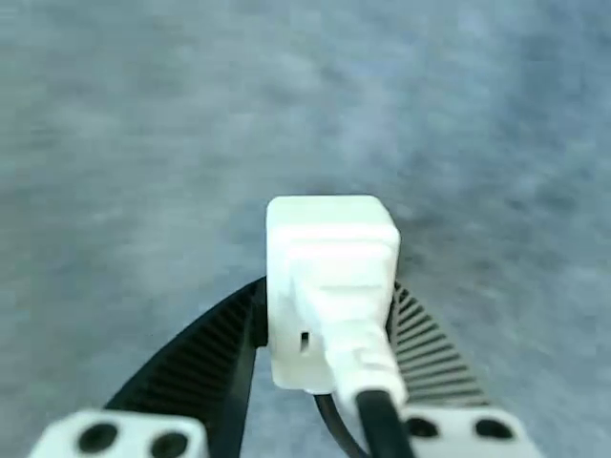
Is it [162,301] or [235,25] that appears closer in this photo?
[235,25]

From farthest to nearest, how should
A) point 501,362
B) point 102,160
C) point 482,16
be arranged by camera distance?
point 501,362
point 102,160
point 482,16

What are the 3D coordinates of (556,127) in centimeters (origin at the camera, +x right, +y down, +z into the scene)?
(6.5, -2.6, 11.1)

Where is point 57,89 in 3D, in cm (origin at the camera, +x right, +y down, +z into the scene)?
(-6.4, -3.7, 11.3)

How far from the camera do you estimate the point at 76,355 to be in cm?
15.4

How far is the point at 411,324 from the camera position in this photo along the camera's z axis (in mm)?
104

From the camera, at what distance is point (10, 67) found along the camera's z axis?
0.363ft

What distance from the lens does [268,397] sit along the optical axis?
0.516 ft

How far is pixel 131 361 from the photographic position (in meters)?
0.154

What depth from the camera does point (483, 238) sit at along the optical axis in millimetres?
126

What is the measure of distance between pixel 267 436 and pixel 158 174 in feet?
0.355

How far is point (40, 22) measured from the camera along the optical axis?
0.345 ft

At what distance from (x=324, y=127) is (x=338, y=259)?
36 mm

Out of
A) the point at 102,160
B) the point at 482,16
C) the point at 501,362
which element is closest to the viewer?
the point at 482,16

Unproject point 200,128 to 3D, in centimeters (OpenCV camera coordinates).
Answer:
(-2.8, -2.7, 11.6)

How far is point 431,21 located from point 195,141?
67mm

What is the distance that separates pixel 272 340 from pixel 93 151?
0.072m

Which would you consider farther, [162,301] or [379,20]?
[162,301]

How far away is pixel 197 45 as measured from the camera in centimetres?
10.6

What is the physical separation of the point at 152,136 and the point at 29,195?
4.4cm

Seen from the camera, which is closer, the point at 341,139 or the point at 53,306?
the point at 341,139

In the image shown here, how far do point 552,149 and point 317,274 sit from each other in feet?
0.231

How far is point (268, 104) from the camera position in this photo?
0.112 metres
